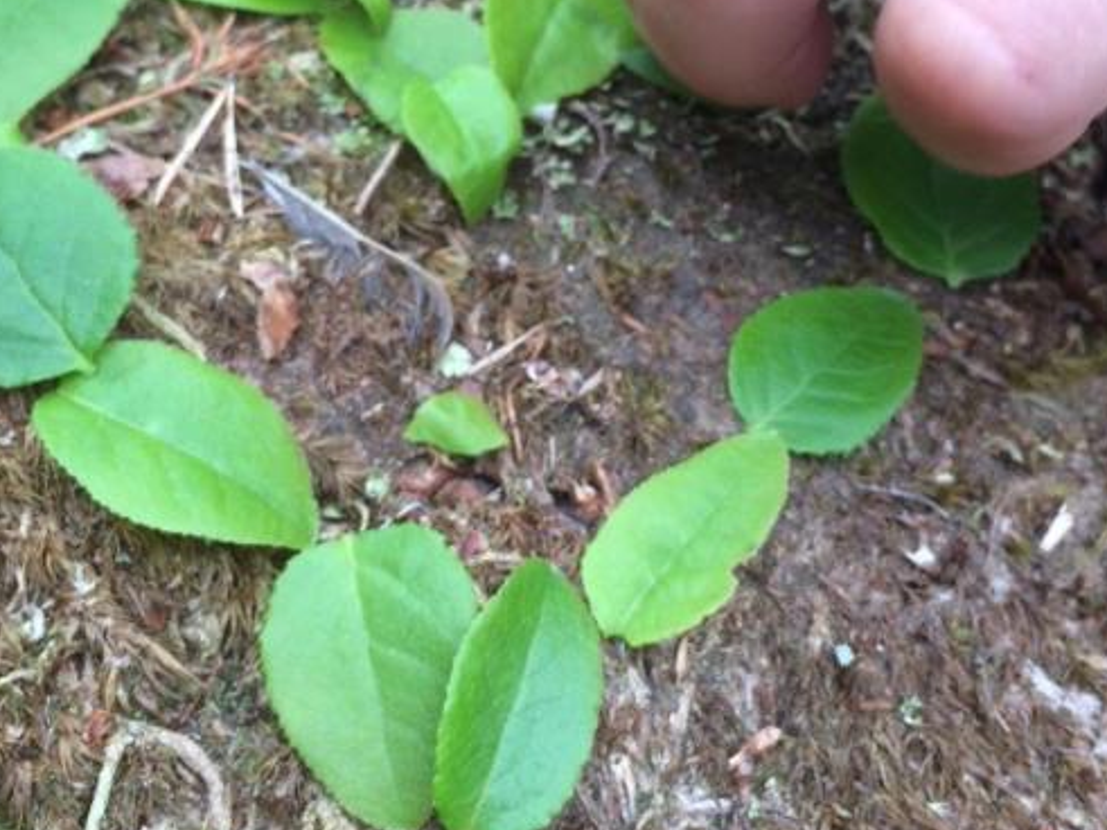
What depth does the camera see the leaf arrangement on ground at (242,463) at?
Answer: 6.8 in.
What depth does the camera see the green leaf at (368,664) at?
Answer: 6.5 in.
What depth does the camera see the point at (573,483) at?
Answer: 7.1 in.
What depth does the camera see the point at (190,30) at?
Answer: 8.0 in.
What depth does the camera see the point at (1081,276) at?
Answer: 7.9 in.
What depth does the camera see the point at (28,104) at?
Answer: 7.5 in.
